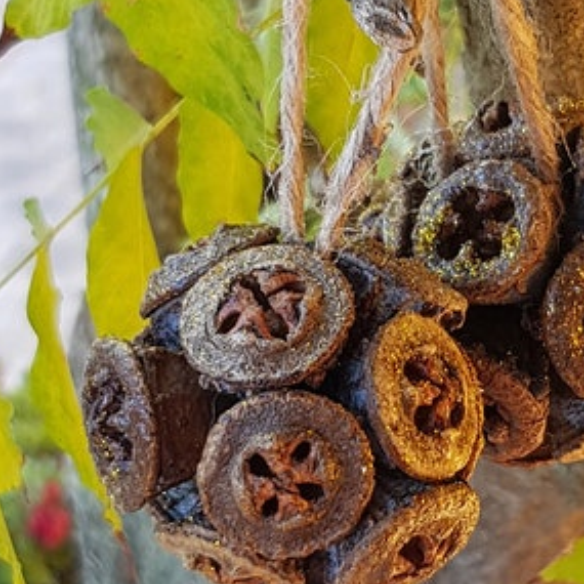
less depth (the green leaf at (x=56, y=373) vs the brown seed pod at (x=285, y=474)): the brown seed pod
the brown seed pod at (x=285, y=474) width, estimated: 2.2 centimeters
the green leaf at (x=56, y=373) overall length: 5.3 centimeters
